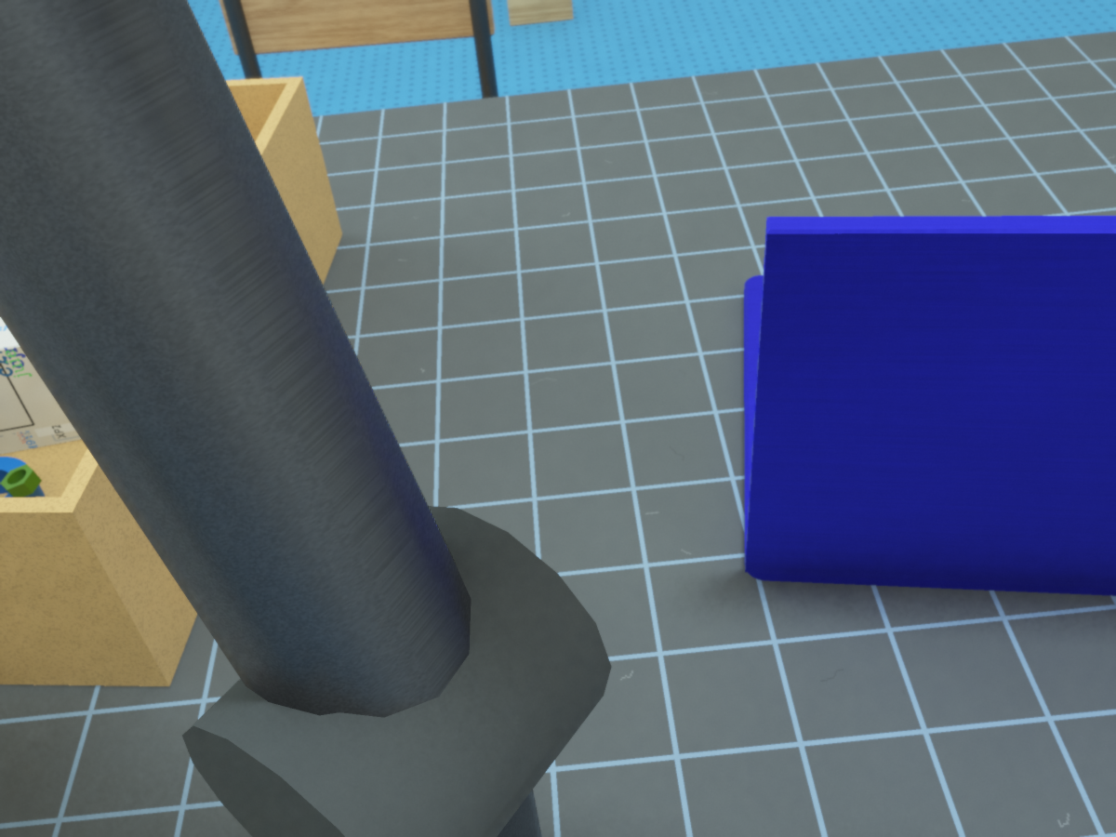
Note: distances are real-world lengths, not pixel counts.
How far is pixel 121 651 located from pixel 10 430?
0.662 ft

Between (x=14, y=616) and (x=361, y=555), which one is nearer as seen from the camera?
(x=361, y=555)

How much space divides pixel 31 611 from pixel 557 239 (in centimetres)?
42.2

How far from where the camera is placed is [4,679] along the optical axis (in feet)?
1.704

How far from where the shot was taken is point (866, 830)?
17.20 inches

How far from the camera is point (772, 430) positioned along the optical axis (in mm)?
438

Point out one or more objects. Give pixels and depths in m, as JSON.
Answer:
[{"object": "nut", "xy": [21, 482], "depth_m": 0.577}]

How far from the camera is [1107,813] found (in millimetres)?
434

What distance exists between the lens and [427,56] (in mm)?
3115

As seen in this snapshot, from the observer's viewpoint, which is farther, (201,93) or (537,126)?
(537,126)

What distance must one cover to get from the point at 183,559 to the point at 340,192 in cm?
66.3

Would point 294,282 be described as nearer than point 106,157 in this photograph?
No

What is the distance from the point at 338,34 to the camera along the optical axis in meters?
1.745

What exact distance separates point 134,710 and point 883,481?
1.152 feet

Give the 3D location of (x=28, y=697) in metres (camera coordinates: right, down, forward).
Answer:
(-0.249, 0.131, 0.517)

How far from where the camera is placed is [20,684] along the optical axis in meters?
0.521

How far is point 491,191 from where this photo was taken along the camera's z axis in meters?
0.821

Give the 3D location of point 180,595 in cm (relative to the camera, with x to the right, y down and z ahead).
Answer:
(-18.0, 8.5, 52.7)
